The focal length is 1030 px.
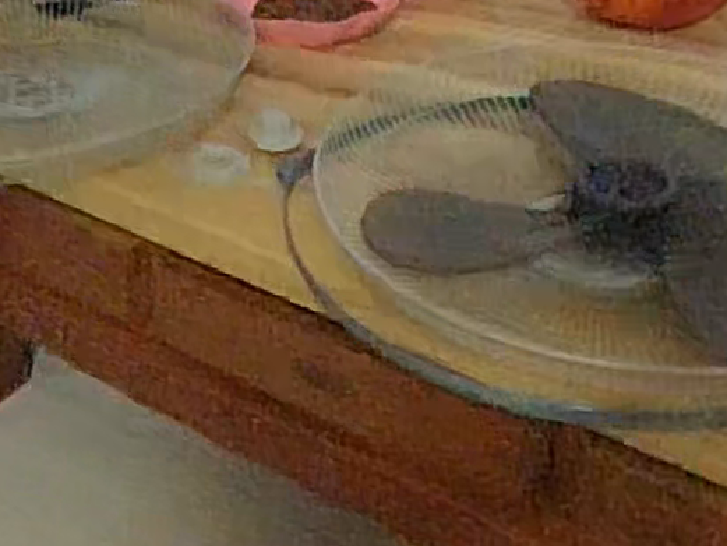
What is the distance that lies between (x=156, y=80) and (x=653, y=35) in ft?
1.81

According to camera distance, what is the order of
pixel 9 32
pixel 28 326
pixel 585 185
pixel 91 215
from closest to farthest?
pixel 585 185
pixel 91 215
pixel 9 32
pixel 28 326

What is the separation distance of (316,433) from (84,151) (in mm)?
355

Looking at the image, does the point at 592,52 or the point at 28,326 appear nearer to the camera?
the point at 592,52

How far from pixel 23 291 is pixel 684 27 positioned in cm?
85.8

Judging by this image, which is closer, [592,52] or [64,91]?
[64,91]

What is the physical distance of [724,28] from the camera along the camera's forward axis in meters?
1.18

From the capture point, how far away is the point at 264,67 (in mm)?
1015

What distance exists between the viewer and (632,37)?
3.887ft

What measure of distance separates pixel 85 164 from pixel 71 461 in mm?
636

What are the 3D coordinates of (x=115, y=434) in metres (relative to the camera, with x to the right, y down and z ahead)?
(-0.358, 0.234, 1.451)

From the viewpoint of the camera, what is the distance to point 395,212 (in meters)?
0.79

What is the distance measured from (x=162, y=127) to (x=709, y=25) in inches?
24.13

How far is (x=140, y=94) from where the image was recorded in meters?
1.07

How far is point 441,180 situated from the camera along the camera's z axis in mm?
930

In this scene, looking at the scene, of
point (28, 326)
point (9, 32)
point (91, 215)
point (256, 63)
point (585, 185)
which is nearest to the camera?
point (585, 185)

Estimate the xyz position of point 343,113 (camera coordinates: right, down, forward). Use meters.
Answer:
(-0.019, -0.150, 0.976)

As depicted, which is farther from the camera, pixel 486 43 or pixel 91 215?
pixel 486 43

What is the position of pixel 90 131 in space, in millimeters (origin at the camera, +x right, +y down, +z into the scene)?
(-273, -141, 1005)

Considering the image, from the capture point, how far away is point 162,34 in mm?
1154

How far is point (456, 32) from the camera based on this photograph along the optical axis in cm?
116.6

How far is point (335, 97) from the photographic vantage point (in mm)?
972

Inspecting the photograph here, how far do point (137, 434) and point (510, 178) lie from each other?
754 millimetres
